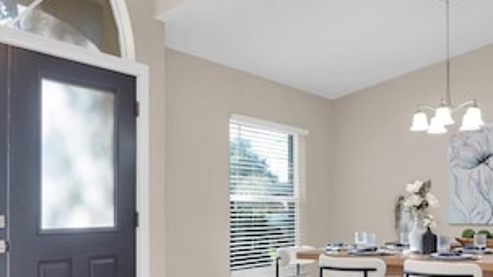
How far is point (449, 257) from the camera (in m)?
4.38
